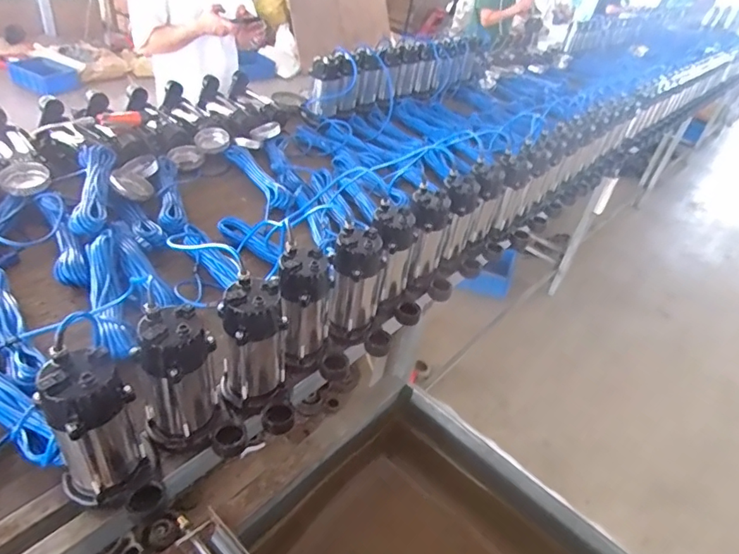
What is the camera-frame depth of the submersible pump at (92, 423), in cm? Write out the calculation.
Opposite edges: (79, 349), (133, 517)
Real size across the line of sight ~ 23.8 cm
Size in the image = sqrt((133 - 79)**2 + (517 - 349)**2) = 176 px
Focal length ~ 500 px
Distance from the camera = focal length * real size / size in the image = 500 * 23.8 / 176 = 67.6 cm
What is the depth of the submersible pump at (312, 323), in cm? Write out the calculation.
Opposite edges: (312, 248), (326, 380)
Real size across the line of sight ~ 24.3 cm
Size in the image = sqrt((326 - 312)**2 + (380 - 248)**2) = 133 px
Distance from the camera = focal length * real size / size in the image = 500 * 24.3 / 133 = 91.4 cm
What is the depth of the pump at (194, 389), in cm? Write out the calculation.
Opposite edges: (171, 305), (223, 457)
Real size across the line of sight ~ 24.3 cm
Size in the image = sqrt((223 - 171)**2 + (457 - 305)**2) = 161 px
Distance from the camera = focal length * real size / size in the image = 500 * 24.3 / 161 = 75.5 cm
